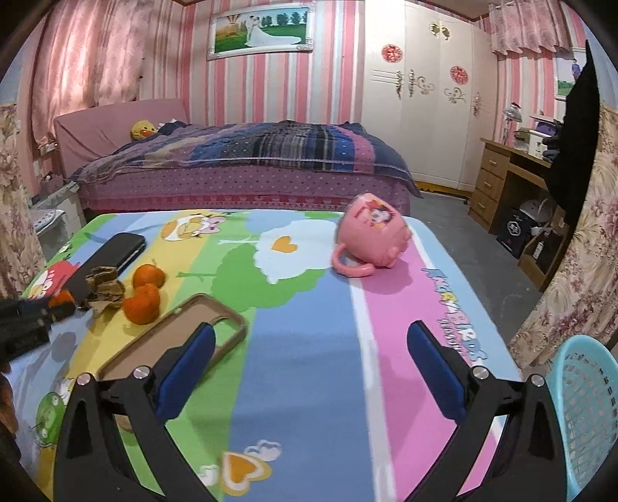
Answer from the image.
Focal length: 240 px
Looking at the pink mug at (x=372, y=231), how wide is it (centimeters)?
about 7.7 cm
